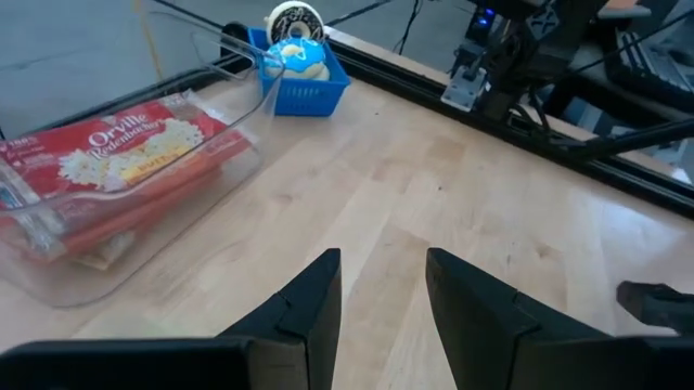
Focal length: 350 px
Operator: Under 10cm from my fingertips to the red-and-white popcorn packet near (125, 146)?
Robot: no
